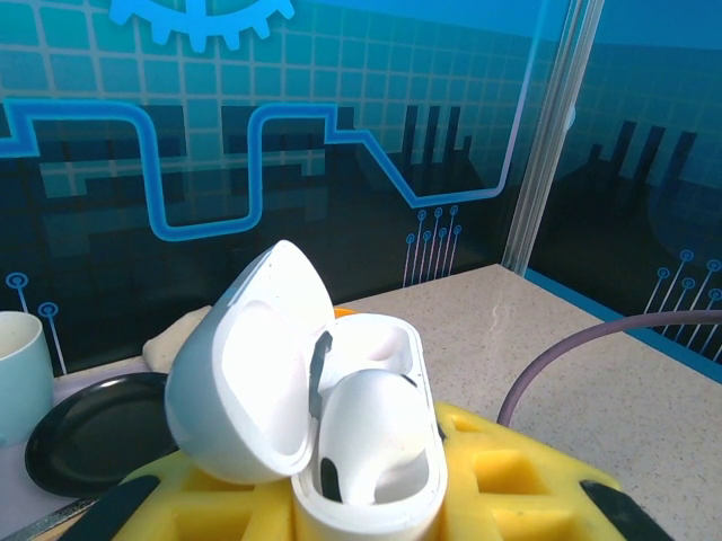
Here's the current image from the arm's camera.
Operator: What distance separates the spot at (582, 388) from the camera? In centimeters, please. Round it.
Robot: 56
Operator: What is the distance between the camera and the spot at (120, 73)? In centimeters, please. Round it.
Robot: 41
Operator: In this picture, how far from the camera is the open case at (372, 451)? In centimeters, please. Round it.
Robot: 6
